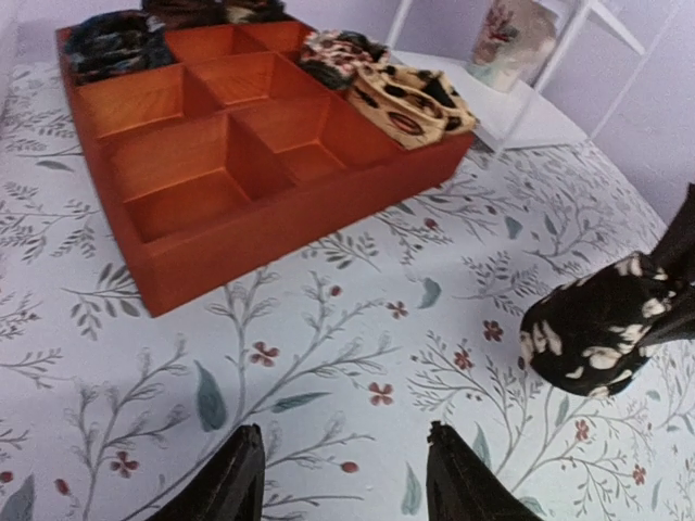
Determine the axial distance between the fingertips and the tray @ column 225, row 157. 0.181 meters
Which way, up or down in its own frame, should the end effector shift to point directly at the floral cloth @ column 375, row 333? down
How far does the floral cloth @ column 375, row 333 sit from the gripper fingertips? 0.110 meters
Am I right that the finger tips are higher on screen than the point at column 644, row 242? no
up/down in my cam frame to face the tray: up
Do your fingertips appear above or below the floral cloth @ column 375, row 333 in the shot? below
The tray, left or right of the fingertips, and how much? left 0.082 meters
